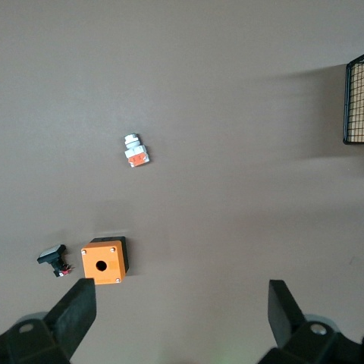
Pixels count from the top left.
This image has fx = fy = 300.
- Vertical direction from the gripper's centerline to the orange-red block @ [136, 151] in wrist view: Up.
- fingertip plane to the orange-red block @ [136, 151]: 16.6 inches.
- sideways alignment to the orange-red block @ [136, 151]: 4.6 inches to the left.
